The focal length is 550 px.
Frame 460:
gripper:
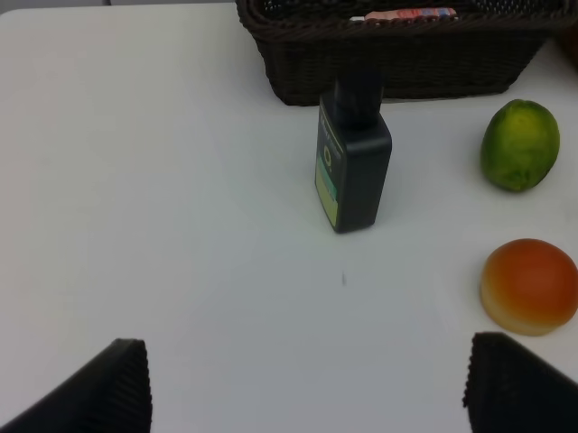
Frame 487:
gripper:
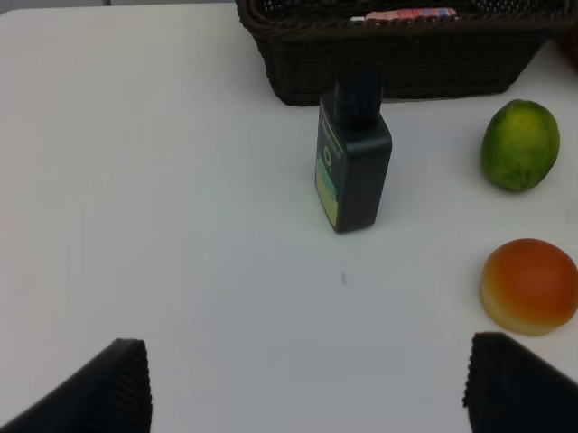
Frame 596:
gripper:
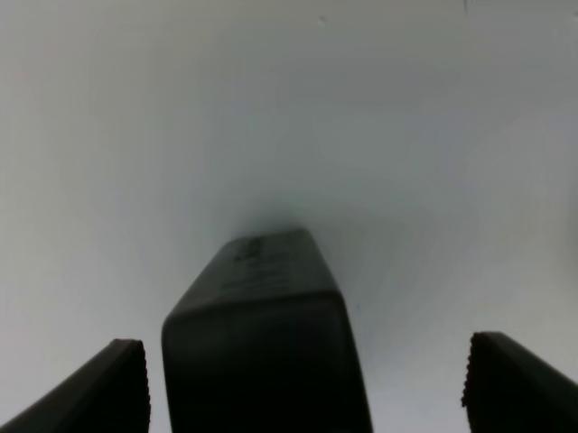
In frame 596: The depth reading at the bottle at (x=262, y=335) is 10 cm.
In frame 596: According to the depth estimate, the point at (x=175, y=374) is 10 cm from the camera.
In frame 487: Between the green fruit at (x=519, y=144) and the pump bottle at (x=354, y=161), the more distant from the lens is the green fruit.
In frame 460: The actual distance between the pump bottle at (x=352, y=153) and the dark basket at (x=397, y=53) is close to 16 cm.
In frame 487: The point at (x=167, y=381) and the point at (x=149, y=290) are 7 cm apart.
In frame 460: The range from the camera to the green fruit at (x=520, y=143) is 43 cm.
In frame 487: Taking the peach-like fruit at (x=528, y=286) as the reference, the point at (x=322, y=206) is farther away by 10 cm.
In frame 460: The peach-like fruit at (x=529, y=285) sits 35 cm from the camera.
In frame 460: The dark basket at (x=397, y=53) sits 47 cm from the camera.
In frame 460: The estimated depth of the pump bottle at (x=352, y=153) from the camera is 35 cm.
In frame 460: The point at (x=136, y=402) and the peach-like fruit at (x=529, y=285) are 30 cm apart.
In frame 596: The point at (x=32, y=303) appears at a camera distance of 17 cm.
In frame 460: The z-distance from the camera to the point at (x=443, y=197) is 46 cm.
